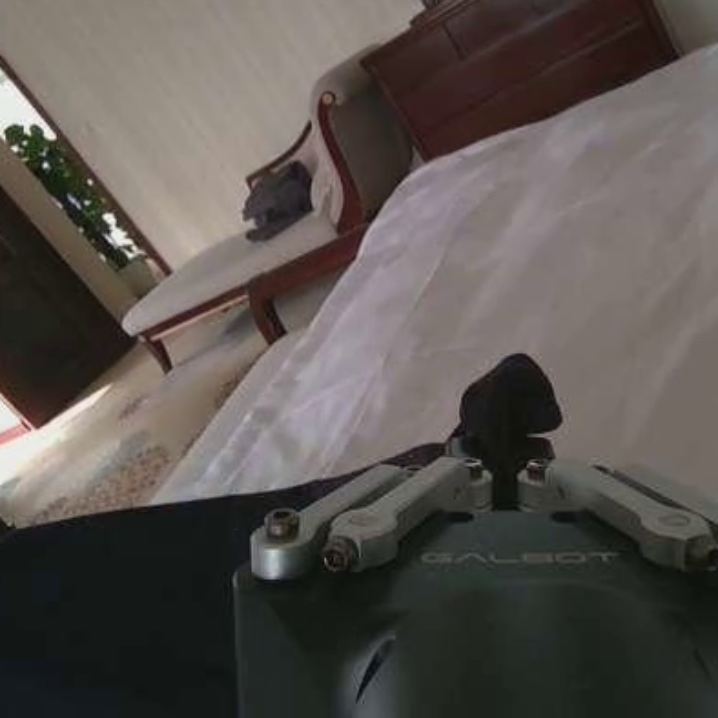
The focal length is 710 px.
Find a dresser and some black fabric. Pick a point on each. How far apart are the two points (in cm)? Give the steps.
Dresser: pixel (554, 26), depth ≈ 278.3 cm
Black fabric: pixel (279, 197), depth ≈ 340.7 cm
Gap across the image ≈ 137.0 cm
Depth gap = 340.7 − 278.3 = 62.4 cm
Total distance = √(gap across the image² + depth gap²) = √(137.0² + 62.4²) = 150.5 cm
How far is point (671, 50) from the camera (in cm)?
272.5
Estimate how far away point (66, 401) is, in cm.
449.8
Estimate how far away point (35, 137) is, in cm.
460.0
